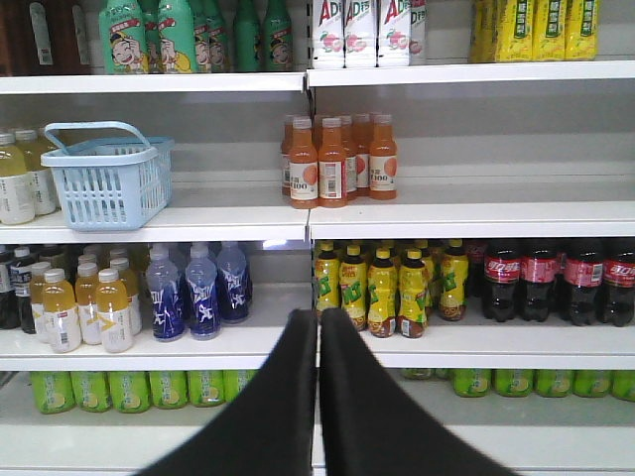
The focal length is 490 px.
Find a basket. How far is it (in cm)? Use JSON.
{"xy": [113, 183], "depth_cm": 92.9}
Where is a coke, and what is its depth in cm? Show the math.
Location: (503, 250)
Edges: (485, 278), (517, 281)
Apparent size = sqrt((517 - 485)^2 + (281 - 278)^2) = 32 px
Physical size ≈ 7.1 cm
Depth = focal length * physical size / apparent size = 490 * 7.1 / 32 = 108.7 cm
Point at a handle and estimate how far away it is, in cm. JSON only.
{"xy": [126, 126], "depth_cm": 91.8}
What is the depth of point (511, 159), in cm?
127.0
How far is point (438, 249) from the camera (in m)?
1.163
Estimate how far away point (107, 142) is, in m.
1.152
